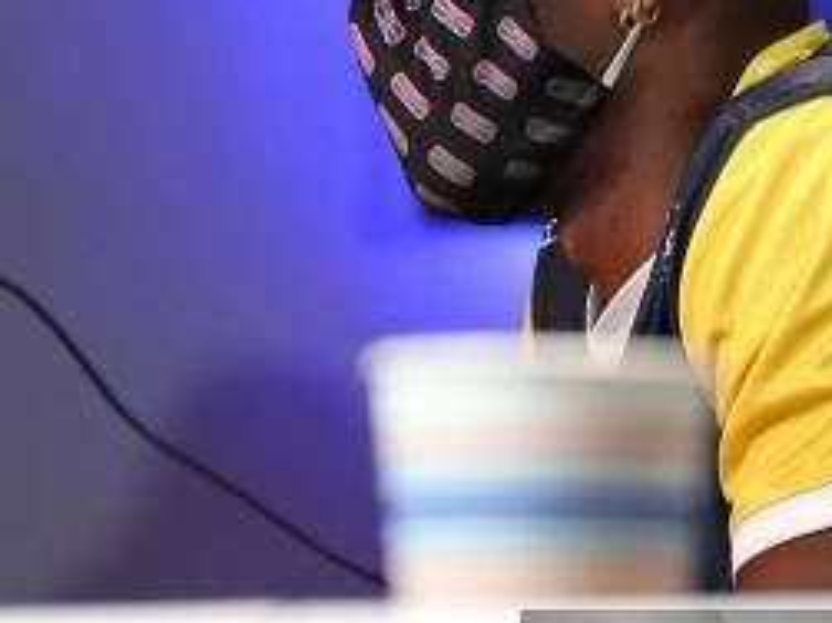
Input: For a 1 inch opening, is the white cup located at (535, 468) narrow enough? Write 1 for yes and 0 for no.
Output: 0
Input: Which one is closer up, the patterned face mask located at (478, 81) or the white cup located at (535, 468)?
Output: white cup
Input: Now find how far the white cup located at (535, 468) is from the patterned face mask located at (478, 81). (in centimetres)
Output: 105.4
